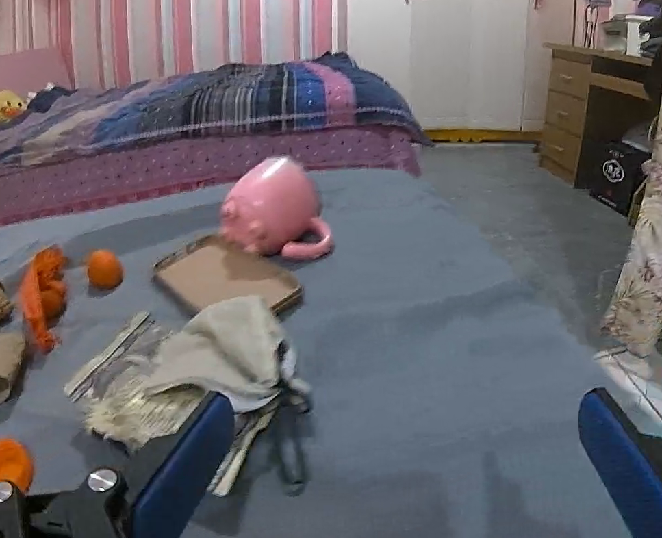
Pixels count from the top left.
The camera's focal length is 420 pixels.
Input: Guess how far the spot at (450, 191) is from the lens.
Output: 1858 mm.
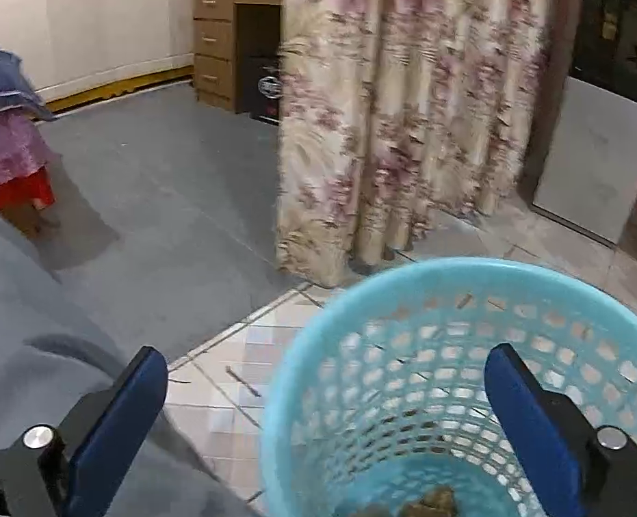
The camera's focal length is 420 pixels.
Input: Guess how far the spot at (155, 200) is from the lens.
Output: 1302 mm.
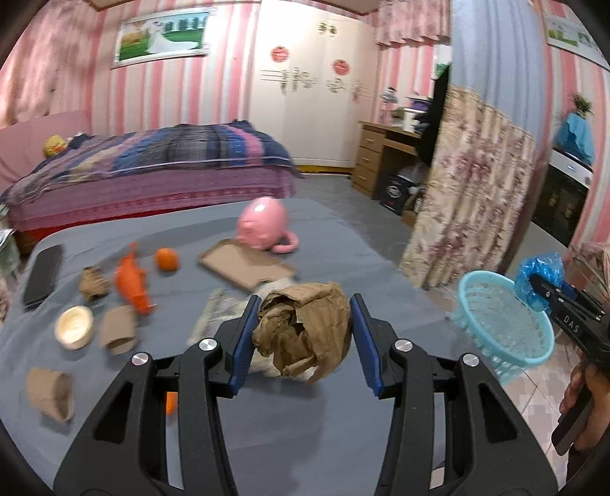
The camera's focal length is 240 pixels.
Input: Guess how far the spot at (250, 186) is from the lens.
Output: 1212 mm.
